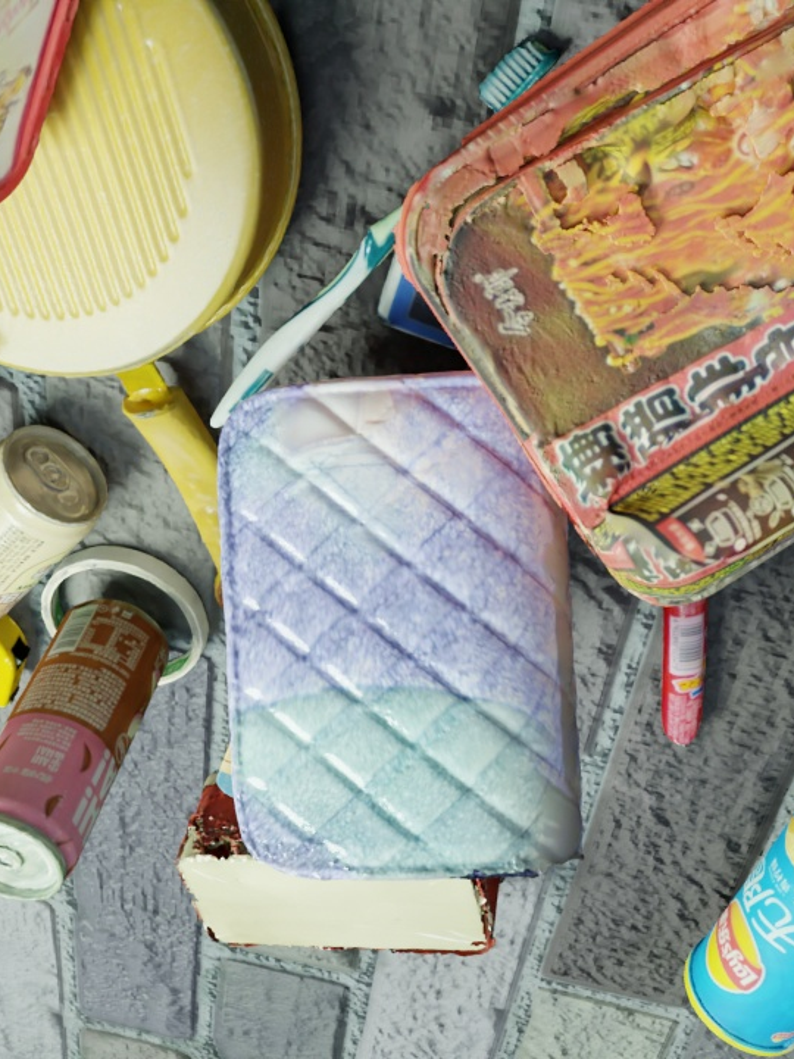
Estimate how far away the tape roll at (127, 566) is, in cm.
69.3
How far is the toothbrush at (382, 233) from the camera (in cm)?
50.7
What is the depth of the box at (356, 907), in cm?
73.6
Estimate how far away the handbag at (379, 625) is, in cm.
53.1
